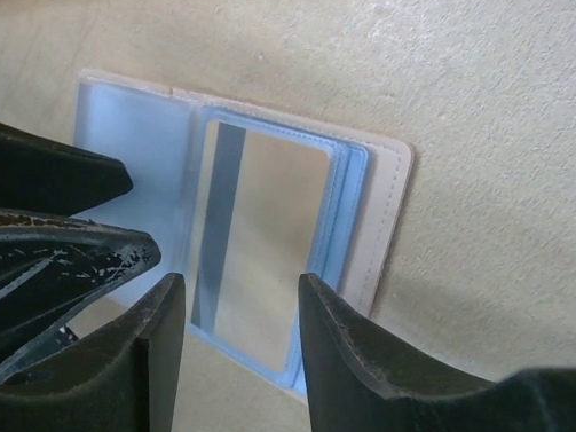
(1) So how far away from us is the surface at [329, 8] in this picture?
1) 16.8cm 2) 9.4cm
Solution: 1
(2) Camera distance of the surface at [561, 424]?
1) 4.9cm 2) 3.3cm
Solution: 2
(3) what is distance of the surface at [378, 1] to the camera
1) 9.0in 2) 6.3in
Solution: 2
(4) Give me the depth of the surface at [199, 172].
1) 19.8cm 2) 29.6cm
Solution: 1
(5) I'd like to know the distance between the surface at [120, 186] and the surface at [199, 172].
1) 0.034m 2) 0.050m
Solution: 1
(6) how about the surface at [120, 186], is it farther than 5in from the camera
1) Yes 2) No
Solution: 1
